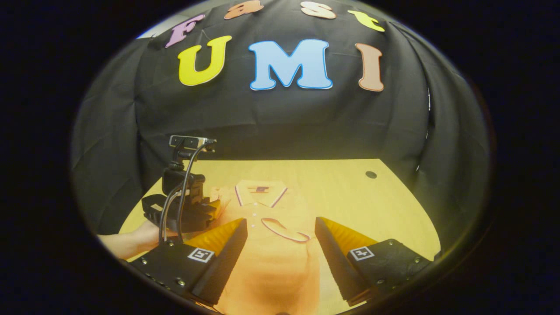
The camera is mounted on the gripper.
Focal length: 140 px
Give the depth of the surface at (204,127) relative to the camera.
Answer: 59.8 cm
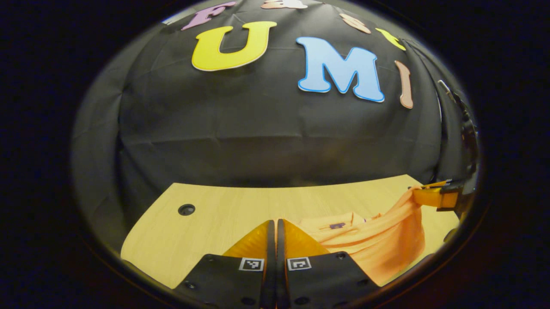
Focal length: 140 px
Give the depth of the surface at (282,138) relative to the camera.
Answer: 46.2 cm
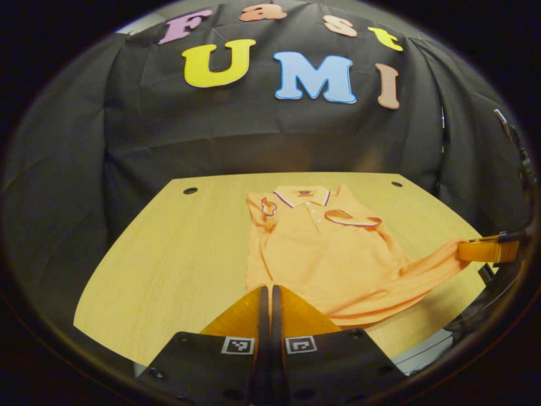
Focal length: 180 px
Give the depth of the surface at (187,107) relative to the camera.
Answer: 66.1 cm
